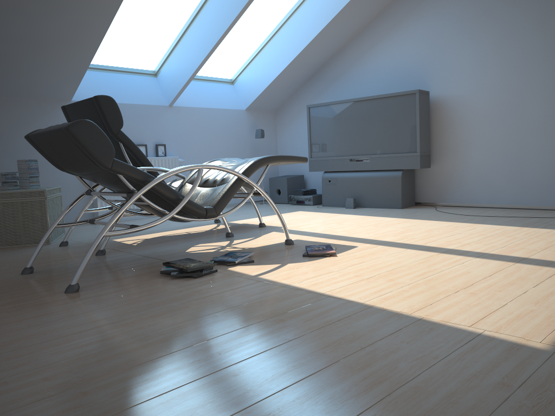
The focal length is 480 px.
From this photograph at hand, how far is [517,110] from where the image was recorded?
5.36 m

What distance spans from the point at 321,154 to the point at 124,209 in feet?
14.1

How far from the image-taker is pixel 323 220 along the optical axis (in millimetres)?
5232

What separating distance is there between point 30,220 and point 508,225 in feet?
14.2

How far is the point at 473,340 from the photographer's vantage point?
1699 millimetres

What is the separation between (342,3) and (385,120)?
1574mm

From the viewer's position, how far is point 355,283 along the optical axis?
8.41 feet

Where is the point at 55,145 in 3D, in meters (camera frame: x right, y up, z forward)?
(-1.35, 0.38, 2.92)

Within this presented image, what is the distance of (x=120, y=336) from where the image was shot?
6.29ft

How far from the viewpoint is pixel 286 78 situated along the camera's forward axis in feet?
23.6

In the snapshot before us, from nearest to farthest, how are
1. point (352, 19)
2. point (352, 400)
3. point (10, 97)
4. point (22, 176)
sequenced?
1. point (352, 400)
2. point (22, 176)
3. point (10, 97)
4. point (352, 19)

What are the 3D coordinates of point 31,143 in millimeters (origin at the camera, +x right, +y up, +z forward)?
(-1605, 420, 3139)

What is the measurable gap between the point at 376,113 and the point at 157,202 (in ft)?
12.4

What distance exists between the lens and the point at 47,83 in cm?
529

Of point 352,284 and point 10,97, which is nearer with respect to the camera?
point 352,284

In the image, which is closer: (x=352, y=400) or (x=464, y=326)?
(x=352, y=400)

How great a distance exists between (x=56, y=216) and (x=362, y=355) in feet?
13.2

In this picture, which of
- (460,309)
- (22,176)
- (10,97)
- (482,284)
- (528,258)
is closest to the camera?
(460,309)

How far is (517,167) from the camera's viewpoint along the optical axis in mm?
5421

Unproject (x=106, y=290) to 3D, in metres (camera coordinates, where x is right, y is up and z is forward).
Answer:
(-0.95, -0.45, 2.66)

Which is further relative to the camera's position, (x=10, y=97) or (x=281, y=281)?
(x=10, y=97)

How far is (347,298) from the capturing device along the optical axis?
2.28m

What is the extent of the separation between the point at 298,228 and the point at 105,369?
3.21 metres
